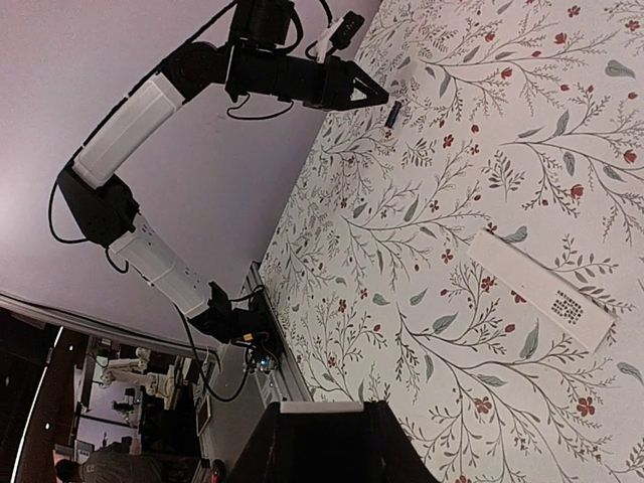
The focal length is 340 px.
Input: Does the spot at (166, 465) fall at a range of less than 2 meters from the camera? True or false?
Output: false
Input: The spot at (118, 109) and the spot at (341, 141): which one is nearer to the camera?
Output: the spot at (118, 109)
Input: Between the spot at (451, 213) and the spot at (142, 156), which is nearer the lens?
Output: the spot at (451, 213)
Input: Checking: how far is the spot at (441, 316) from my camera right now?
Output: roughly 0.308 meters
